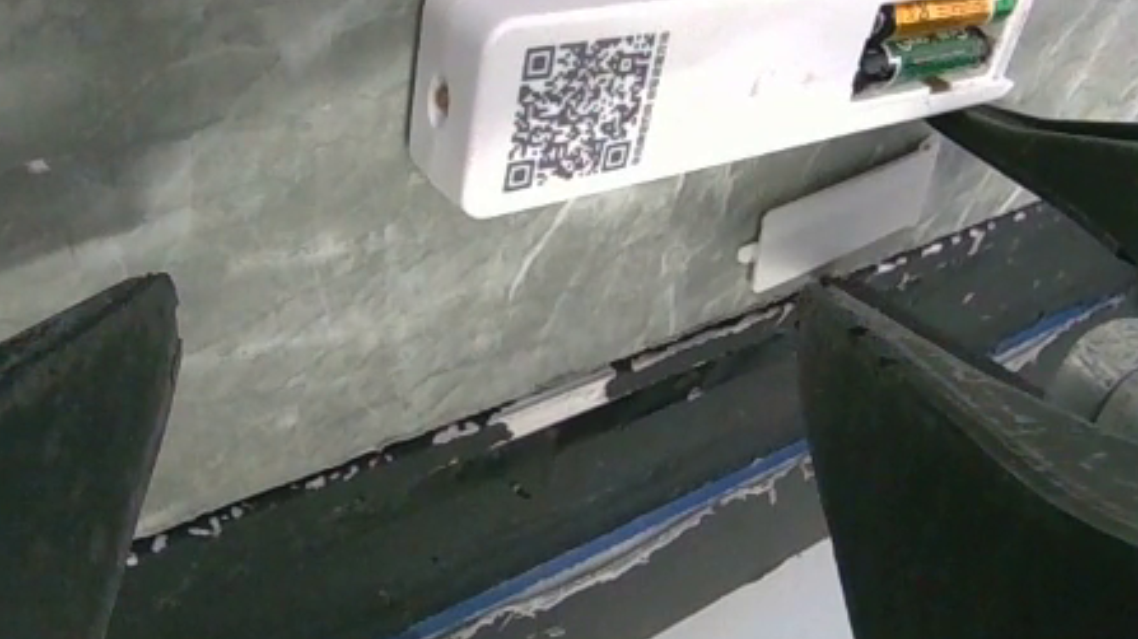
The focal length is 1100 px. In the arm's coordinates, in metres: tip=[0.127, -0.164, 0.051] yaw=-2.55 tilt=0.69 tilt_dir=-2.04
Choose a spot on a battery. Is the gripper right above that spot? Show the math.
Battery: at (922, 16)
Where the gripper would land: (331, 160)
Offset right in the image: about 0.120 m
Offset up in the image: about 0.004 m
Image right, in the arm's axes = (cos(yaw), sin(yaw)) = (cos(-2.55), sin(-2.55)) = (-0.830, -0.558)
Image up, in the arm's axes = (-sin(yaw), cos(yaw)) = (0.558, -0.830)
Move = offset right * image right + offset up * image up = 0.120 * (-0.830, -0.558) + 0.004 * (0.558, -0.830) = (-0.097, -0.070) m
Target = tip + move = (0.127, -0.164) + (-0.097, -0.070) = (0.030, -0.234) m
Length of the move = sqrt((-0.097)^2 + (-0.070)^2) = 0.120 m
Lined up (within 0.02 m)? 0.120 >= 0.02, so no
